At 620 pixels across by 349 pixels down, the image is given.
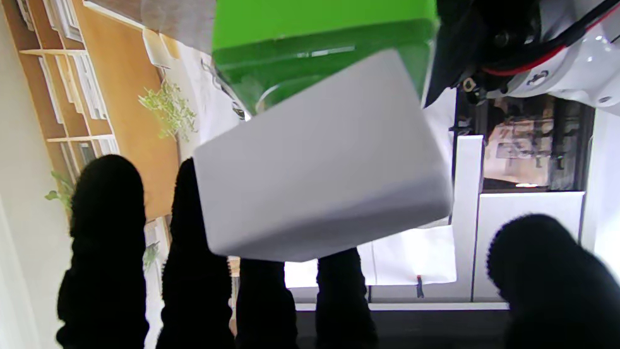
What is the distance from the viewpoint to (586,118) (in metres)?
4.270

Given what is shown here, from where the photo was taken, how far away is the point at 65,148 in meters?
0.404

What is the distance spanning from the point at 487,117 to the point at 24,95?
183.13 inches

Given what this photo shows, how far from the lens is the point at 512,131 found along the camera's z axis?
14.128ft

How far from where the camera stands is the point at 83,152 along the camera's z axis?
427 millimetres

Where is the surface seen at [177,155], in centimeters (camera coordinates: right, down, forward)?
(-25.1, -3.5, 62.9)

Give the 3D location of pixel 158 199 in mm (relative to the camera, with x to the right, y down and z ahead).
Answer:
(-256, 42, 559)

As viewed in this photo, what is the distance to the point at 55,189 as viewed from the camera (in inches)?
14.78

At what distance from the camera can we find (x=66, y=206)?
1.260ft

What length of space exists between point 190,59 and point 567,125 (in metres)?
4.782

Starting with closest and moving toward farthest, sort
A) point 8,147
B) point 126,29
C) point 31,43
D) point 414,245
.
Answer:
point 8,147 → point 31,43 → point 126,29 → point 414,245

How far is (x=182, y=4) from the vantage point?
0.561m

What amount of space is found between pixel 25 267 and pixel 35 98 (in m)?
0.200

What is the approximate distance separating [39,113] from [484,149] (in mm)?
4552

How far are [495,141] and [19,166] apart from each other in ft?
15.320

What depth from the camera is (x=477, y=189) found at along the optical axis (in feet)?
13.726

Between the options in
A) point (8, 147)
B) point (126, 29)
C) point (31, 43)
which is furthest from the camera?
point (126, 29)

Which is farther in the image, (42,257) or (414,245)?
(414,245)

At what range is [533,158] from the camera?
4279 millimetres

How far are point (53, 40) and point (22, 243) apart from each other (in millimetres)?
275

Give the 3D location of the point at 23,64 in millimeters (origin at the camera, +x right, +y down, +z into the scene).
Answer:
(-343, -132, 380)

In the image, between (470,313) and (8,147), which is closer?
(8,147)

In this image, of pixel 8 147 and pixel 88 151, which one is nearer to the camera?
pixel 8 147
